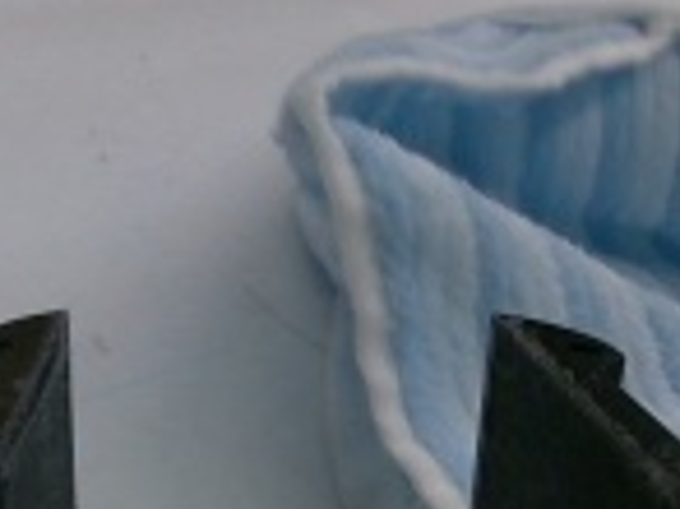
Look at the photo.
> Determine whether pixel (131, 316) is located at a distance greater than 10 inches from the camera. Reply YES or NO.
NO.
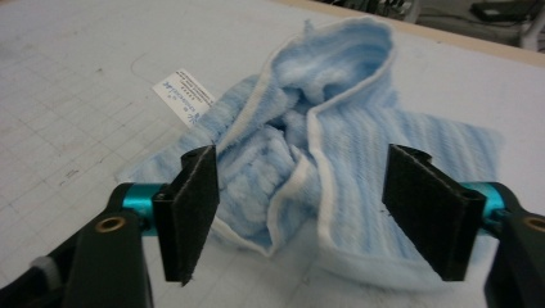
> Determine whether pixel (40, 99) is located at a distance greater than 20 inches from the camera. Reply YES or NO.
NO.
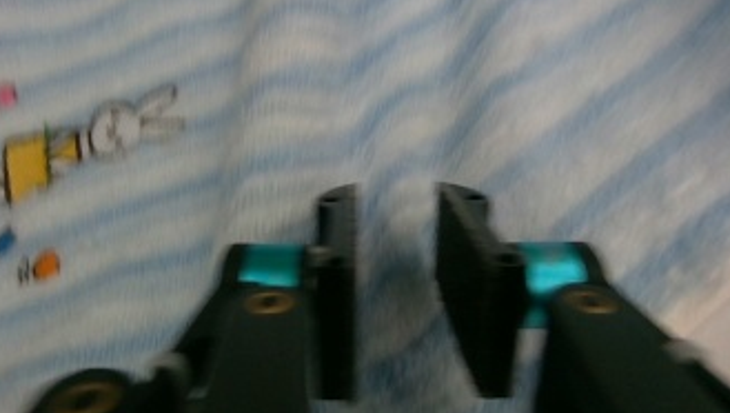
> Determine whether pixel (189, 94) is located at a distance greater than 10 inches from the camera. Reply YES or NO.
NO.
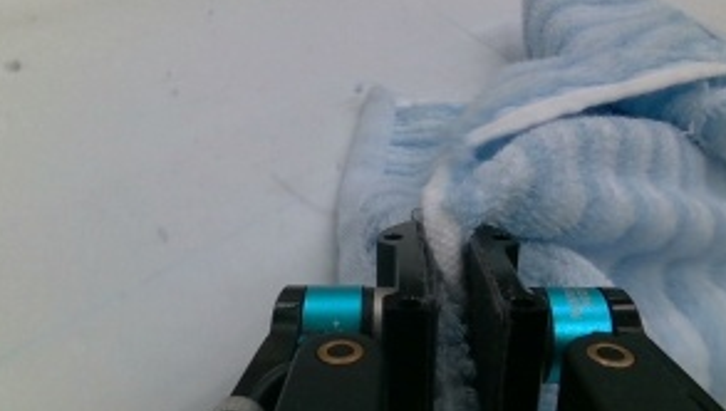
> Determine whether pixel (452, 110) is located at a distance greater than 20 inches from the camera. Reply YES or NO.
NO.
